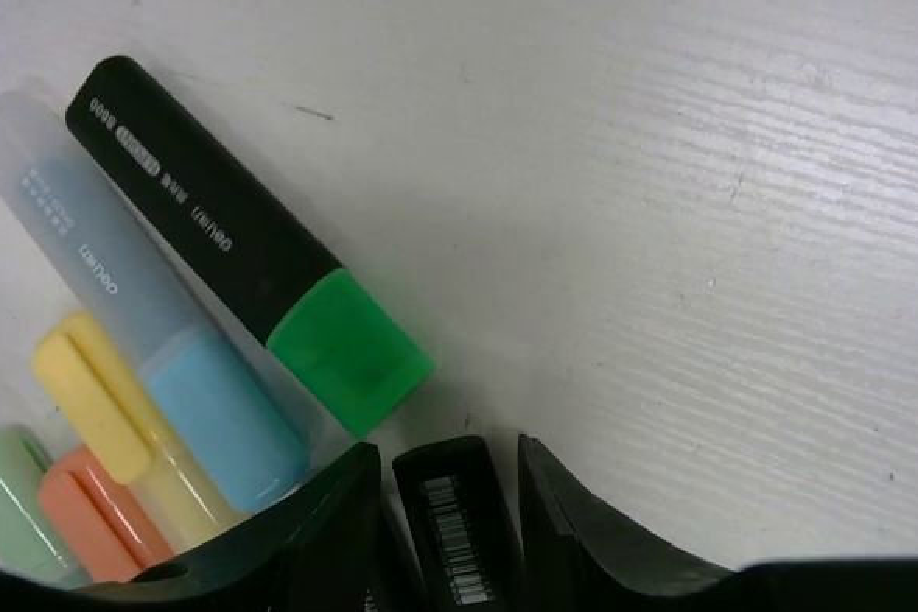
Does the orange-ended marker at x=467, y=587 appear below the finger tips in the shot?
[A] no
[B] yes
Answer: [B]
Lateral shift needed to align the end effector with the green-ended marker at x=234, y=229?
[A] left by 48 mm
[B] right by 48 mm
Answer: [A]
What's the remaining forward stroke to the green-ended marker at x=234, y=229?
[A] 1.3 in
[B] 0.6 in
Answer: [A]
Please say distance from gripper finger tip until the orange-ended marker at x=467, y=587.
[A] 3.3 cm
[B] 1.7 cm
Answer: [A]
